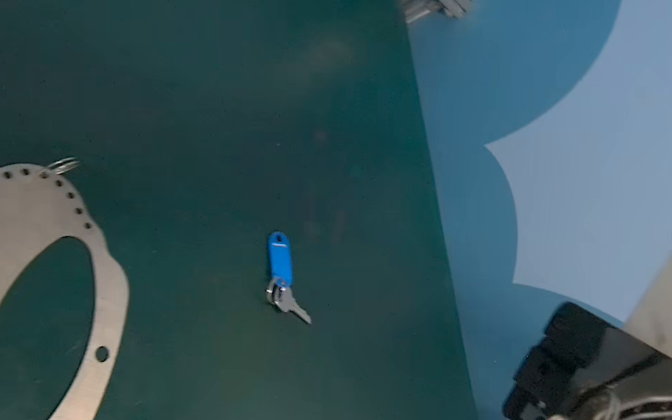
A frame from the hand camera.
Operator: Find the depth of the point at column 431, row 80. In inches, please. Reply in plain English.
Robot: It's about 31.6 inches away.
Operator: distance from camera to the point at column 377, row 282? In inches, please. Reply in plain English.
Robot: Close to 21.5 inches.
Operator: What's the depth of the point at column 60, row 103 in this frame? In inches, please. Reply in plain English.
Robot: Somewhere near 11.8 inches.
